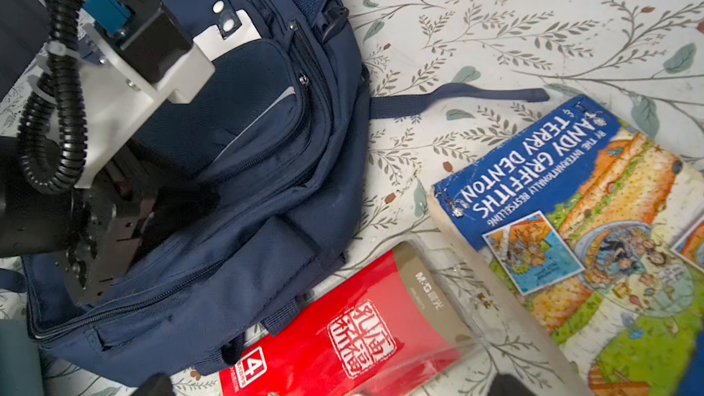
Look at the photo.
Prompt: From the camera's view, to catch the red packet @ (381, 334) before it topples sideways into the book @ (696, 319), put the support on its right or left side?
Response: Right

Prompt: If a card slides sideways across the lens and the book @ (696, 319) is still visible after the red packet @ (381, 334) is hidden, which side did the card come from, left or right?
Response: Left

